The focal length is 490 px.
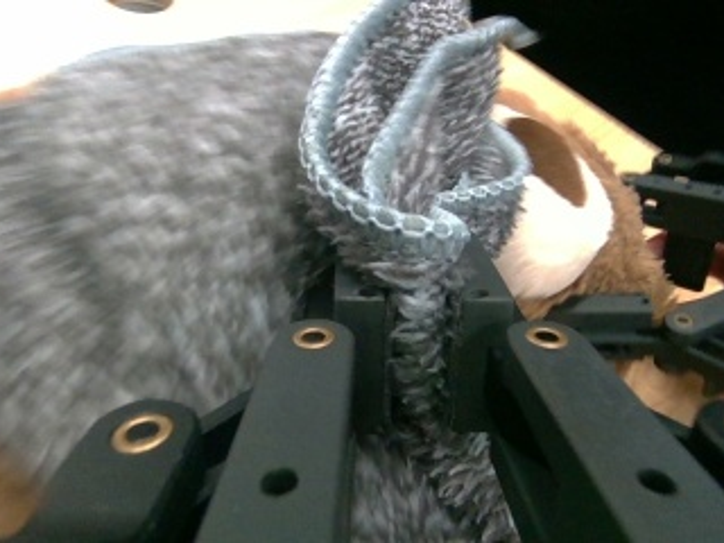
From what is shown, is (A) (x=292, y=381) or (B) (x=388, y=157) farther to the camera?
(B) (x=388, y=157)

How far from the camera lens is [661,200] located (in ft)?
0.642

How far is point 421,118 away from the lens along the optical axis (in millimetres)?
103

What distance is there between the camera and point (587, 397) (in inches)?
2.48

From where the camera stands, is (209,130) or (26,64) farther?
(26,64)

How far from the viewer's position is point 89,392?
88mm

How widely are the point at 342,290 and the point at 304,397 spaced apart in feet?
0.092

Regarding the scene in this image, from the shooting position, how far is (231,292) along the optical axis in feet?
0.320

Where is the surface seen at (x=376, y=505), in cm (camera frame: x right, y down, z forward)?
(0.3, 4.4, 9.2)

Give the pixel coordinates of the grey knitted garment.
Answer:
[424,216]

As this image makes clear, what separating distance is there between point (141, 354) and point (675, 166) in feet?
0.703

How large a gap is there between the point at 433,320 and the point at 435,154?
0.037m

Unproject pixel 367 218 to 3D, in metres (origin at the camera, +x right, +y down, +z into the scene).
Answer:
(0.001, -0.009, 0.086)

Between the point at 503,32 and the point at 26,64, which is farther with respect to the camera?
the point at 26,64

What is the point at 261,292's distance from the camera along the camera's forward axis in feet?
0.326

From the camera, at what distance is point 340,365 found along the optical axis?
7.0cm

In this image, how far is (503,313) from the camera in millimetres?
84

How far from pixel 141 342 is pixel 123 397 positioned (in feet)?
0.033
